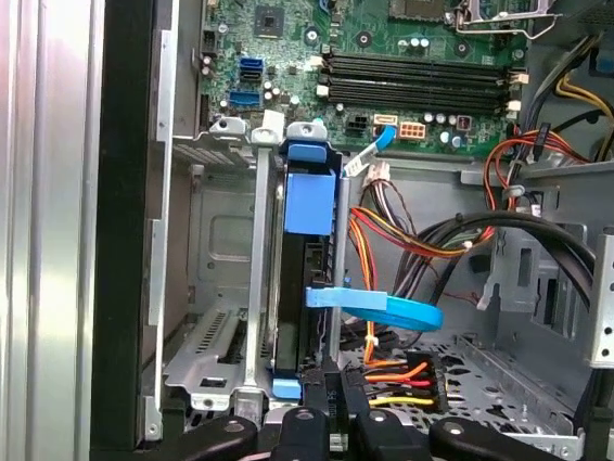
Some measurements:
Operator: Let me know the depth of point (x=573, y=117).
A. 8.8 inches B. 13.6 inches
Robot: B
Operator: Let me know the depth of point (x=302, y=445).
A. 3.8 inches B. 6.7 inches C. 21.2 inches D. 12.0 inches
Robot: A
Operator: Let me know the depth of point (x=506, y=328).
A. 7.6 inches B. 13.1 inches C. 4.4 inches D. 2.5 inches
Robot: B
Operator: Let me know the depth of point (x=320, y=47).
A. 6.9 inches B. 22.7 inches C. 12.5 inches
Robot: C
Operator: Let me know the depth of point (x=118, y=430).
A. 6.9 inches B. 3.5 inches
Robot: A
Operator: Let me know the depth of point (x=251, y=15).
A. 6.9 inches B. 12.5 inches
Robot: B
